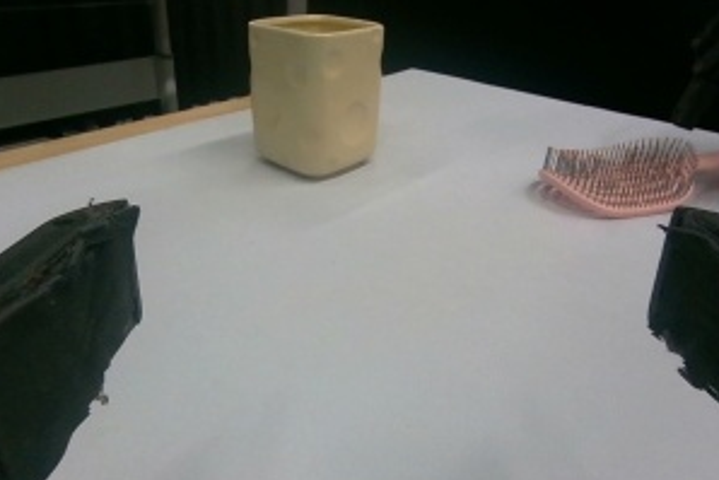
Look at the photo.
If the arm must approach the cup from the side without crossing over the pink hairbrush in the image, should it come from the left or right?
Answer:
Left.
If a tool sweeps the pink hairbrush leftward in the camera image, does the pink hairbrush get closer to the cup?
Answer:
Yes.
